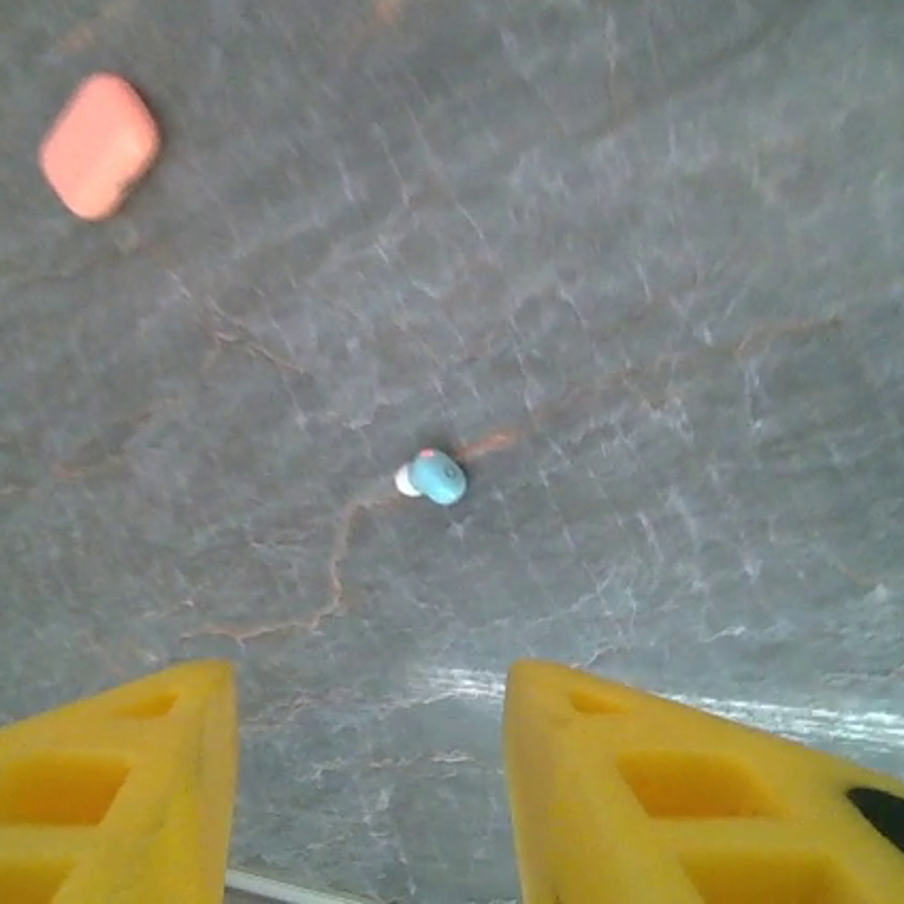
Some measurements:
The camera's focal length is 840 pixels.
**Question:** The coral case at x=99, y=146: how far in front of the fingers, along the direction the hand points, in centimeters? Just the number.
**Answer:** 30.1

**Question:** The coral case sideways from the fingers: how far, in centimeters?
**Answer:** left: 11.8

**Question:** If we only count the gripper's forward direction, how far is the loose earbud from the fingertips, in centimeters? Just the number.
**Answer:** 18.8

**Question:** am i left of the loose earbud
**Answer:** yep

